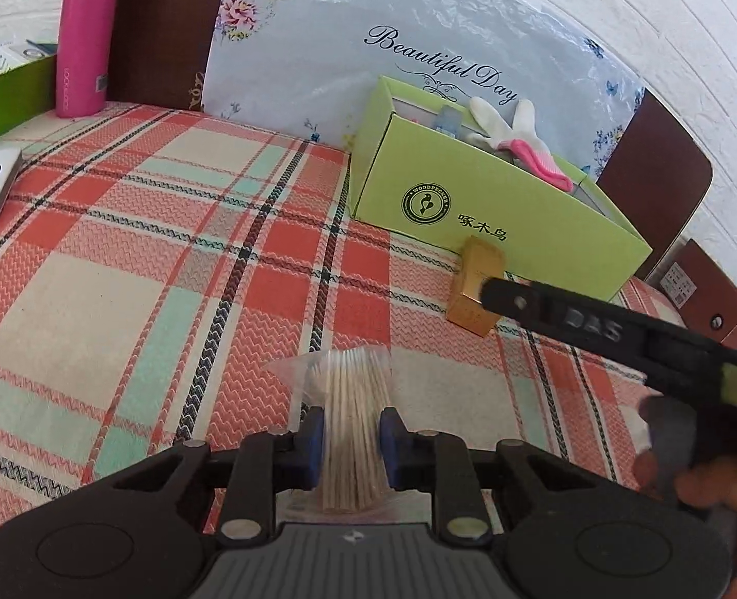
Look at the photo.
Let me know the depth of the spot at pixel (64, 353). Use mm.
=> 132
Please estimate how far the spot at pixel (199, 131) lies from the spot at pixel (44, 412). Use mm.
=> 297
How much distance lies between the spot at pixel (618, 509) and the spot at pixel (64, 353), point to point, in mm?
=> 202
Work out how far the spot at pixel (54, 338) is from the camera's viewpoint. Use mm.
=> 133
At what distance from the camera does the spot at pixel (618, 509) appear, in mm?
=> 54
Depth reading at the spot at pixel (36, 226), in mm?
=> 168
